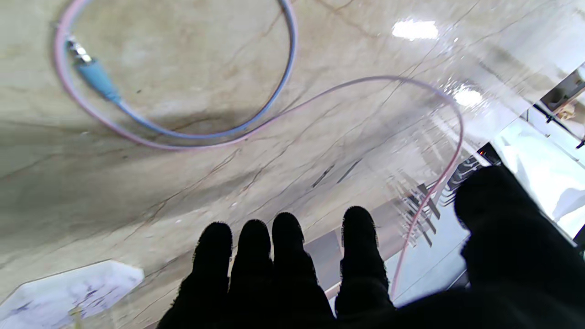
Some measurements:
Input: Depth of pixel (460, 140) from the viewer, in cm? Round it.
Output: 57 centimetres from the camera.
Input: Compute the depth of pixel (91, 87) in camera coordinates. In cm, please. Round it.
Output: Roughly 10 centimetres.
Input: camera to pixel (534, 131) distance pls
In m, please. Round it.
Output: The depth is 3.75 metres.
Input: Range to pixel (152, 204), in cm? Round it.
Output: Around 17 centimetres.
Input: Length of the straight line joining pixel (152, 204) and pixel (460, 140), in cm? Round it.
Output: About 63 centimetres.
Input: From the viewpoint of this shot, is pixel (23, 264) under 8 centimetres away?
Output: No.
